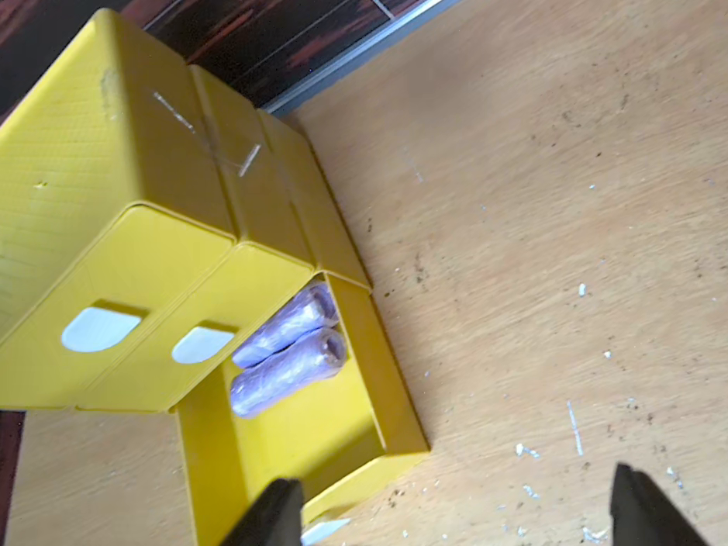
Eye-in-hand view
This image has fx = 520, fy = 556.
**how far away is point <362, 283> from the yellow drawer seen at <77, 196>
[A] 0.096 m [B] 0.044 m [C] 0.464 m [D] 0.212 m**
[D] 0.212 m

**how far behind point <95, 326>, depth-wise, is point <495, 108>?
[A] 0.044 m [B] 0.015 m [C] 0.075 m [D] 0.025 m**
[C] 0.075 m

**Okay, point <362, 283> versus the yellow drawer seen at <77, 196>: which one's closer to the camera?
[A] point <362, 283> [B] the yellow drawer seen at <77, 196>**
[B] the yellow drawer seen at <77, 196>

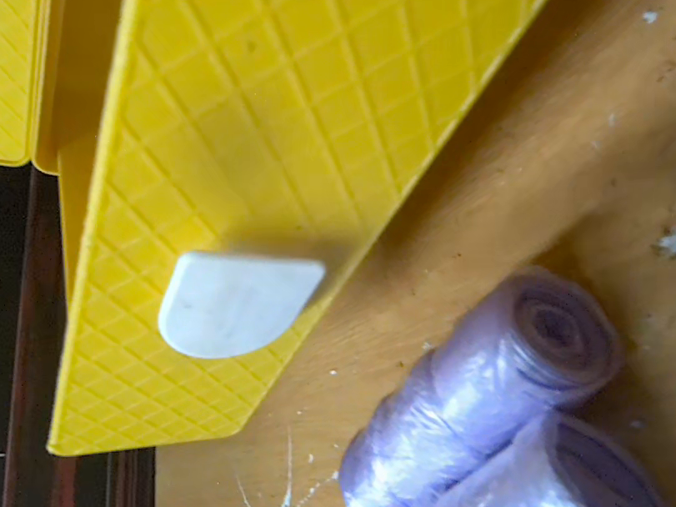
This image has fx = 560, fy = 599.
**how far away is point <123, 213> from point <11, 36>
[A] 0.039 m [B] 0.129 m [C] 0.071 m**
[B] 0.129 m

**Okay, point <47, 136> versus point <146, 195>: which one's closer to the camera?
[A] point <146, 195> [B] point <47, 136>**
[A] point <146, 195>

